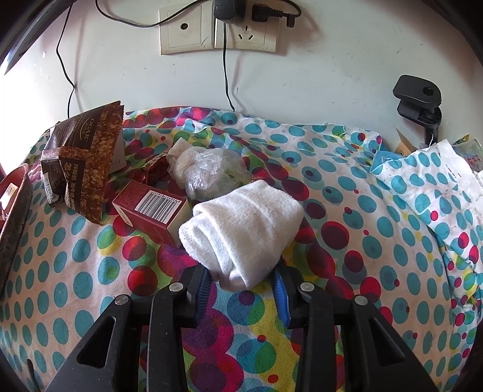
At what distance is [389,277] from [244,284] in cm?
13.4

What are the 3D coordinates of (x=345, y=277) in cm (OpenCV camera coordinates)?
(8.1, 5.8, 11.9)

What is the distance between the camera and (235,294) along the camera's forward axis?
0.113m

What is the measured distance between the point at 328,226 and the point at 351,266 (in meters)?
0.042

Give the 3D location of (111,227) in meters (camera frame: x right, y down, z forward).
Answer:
(-0.121, 0.022, 0.139)

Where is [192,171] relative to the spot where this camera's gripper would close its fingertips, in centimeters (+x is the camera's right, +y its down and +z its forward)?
(-3.9, -6.2, 1.0)

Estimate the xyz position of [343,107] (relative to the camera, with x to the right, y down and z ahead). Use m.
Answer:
(0.161, -0.154, 0.233)

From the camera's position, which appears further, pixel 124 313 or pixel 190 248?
pixel 190 248

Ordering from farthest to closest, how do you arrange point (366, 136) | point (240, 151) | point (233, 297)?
point (366, 136) > point (240, 151) > point (233, 297)

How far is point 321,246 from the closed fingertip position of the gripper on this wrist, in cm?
6.0

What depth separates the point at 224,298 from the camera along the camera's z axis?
0.111 metres

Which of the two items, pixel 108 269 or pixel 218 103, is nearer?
pixel 108 269

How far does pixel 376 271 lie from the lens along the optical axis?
0.395ft

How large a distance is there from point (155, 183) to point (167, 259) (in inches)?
3.45

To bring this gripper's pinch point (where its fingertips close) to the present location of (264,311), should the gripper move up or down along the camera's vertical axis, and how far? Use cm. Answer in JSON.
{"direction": "down", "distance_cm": 3.4}

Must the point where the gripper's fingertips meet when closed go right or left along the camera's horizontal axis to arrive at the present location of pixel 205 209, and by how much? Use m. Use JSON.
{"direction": "left", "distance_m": 0.021}

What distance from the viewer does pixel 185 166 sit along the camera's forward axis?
146 millimetres

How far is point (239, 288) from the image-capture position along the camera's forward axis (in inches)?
3.67

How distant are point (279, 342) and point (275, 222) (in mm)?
79

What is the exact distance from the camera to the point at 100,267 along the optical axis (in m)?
0.113

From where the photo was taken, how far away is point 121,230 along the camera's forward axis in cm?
13.8

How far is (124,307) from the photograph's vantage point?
0.057m

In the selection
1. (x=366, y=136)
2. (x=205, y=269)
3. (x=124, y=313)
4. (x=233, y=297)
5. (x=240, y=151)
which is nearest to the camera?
(x=124, y=313)

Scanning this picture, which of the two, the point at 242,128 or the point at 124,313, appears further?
the point at 242,128

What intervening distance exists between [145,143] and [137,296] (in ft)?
0.659

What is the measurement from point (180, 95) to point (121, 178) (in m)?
0.167

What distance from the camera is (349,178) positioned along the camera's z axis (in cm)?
19.6
